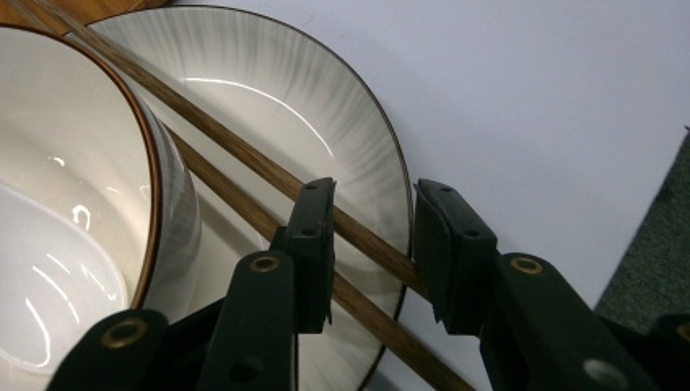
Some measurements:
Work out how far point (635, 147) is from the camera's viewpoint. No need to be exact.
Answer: As far as I can tell, point (635, 147) is 16 cm from the camera.
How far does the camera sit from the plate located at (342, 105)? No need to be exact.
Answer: The camera sees the plate located at (342, 105) at a depth of 14 cm.
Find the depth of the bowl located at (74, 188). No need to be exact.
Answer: Looking through the camera, the bowl located at (74, 188) is about 13 cm away.
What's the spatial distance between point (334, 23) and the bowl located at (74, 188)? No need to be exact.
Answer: The Euclidean distance from point (334, 23) to the bowl located at (74, 188) measures 14 cm.
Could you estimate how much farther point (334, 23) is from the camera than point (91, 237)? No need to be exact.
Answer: Subtracting the depth of point (91, 237) from that of point (334, 23) gives 7 cm.
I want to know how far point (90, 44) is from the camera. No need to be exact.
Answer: From the lens, point (90, 44) is about 15 cm away.
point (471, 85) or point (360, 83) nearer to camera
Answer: Checking point (471, 85) against point (360, 83), the one with less depth is point (360, 83).
